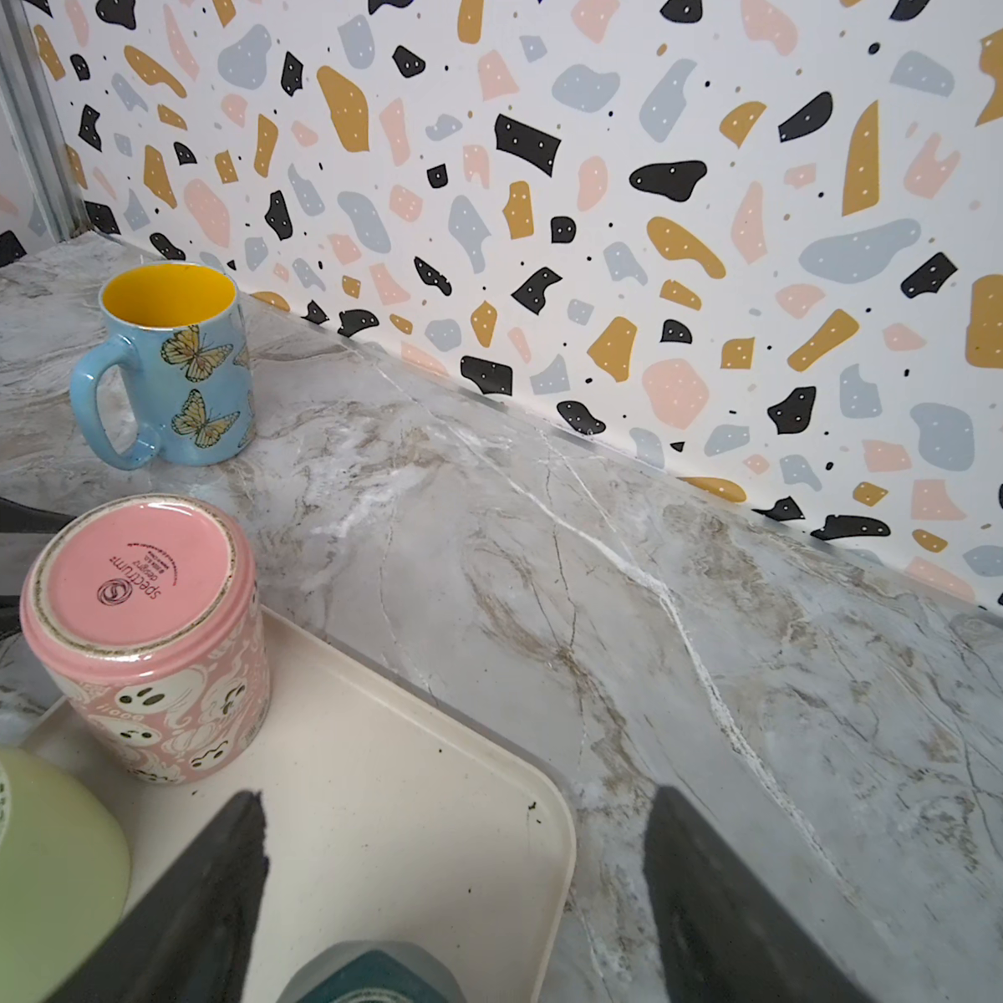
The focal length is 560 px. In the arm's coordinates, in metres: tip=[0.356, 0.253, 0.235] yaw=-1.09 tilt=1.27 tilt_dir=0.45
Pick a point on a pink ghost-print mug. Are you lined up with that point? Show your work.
Pink ghost-print mug: at (144, 608)
Spot straight below the gripper: (408, 953)
Gap right in the picture ≈ -0.112 m
Gap up in the picture ≈ 0.099 m
Picture right, in the arm's axes = (cos(yaw), sin(yaw)) = (cos(-1.09), sin(-1.09)) = (0.462, -0.887)
Picture up, in the arm's axes = (-sin(yaw), cos(yaw)) = (0.887, 0.462)
Move = gap right × picture right + gap up × picture up = -0.112 × (0.462, -0.887) + 0.099 × (0.887, 0.462) = (0.036, 0.145) m
Goal = tip + move = (0.356, 0.253) + (0.036, 0.145) = (0.392, 0.398) m
Distance to move = √(0.036² + 0.145²) = 0.149 m
Lined up (within 0.02 m)? 0.149 ≥ 0.02, so no
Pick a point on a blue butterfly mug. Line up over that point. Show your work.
Blue butterfly mug: at (179, 373)
Spot straight below the gripper: (408, 953)
Gap right in the picture ≈ -0.166 m
Gap up in the picture ≈ 0.286 m
Picture right, in the arm's axes = (cos(yaw), sin(yaw)) = (cos(-1.09), sin(-1.09)) = (0.462, -0.887)
Picture up, in the arm's axes = (-sin(yaw), cos(yaw)) = (0.887, 0.462)
Move = gap right × picture right + gap up × picture up = -0.166 × (0.462, -0.887) + 0.286 × (0.887, 0.462) = (0.177, 0.279) m
Goal = tip + move = (0.356, 0.253) + (0.177, 0.279) = (0.533, 0.532) m
Distance to move = √(0.177² + 0.279²) = 0.330 m
Lined up before the move (within 0.02 m)? 0.330 ≥ 0.02, so no
